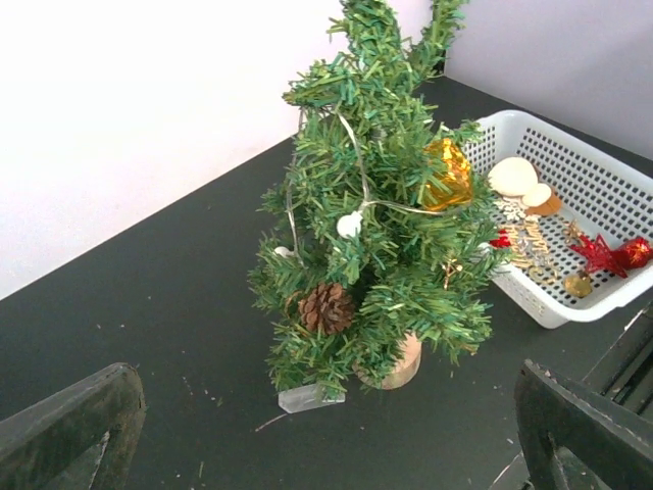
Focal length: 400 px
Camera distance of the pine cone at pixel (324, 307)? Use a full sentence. Along the camera's viewing axis, the pine cone at pixel (324, 307) is 0.306 m out.
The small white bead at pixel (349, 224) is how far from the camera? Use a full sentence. The range from the camera to the small white bead at pixel (349, 224) is 0.256 m.
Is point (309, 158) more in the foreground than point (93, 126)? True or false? true
